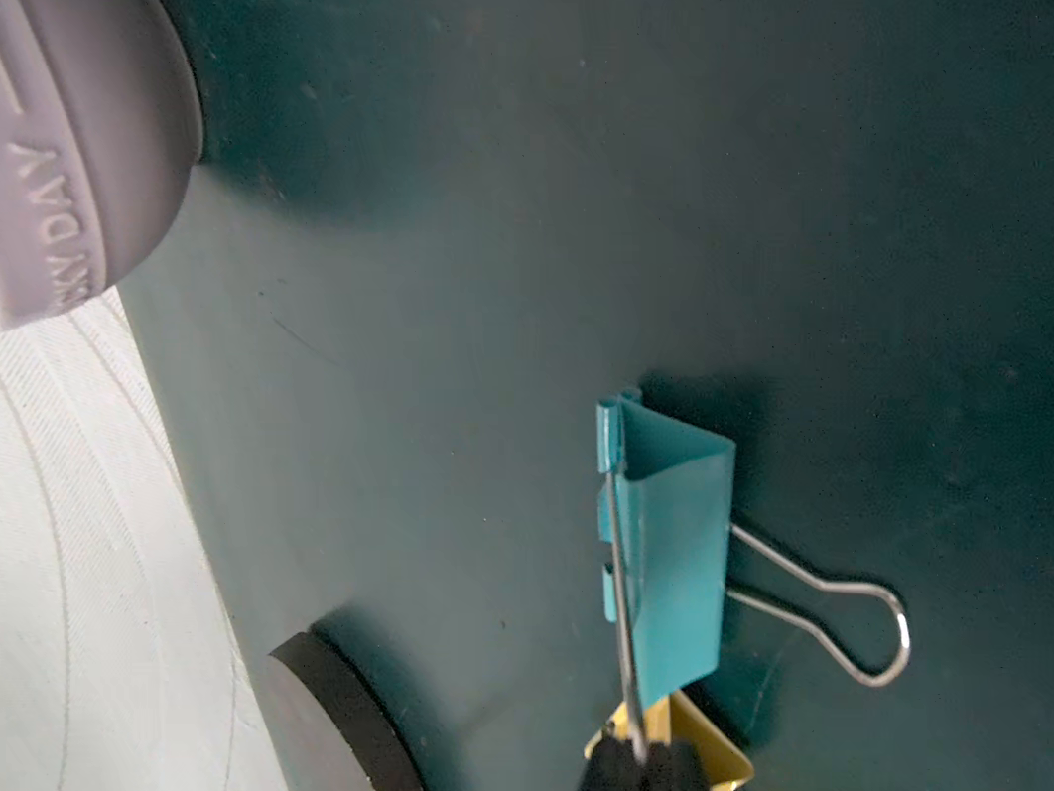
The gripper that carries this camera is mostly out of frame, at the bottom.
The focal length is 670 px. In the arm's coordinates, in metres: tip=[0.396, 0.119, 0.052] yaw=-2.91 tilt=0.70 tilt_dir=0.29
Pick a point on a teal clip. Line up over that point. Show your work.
Teal clip: at (673, 560)
Spot straight below the gripper: (773, 611)
Error right in the picture ~ -0.012 m
Error up in the picture ~ 0.013 m
Picture right, in the arm's axes = (cos(yaw), sin(yaw)) = (cos(-2.91), sin(-2.91)) = (-0.973, -0.230)
Picture up, in the arm's axes = (-sin(yaw), cos(yaw)) = (0.230, -0.973)
Move = error right * picture right + error up * picture up = -0.012 * (-0.973, -0.230) + 0.013 * (0.230, -0.973) = (0.015, -0.010) m
New position = tip + move = (0.396, 0.119) + (0.015, -0.010) = (0.411, 0.109) m
Length of the move = sqrt(0.015**2 + (-0.010)**2) = 0.018 m
Already lined up (within 0.02 m)? 0.018 < 0.02, so yes
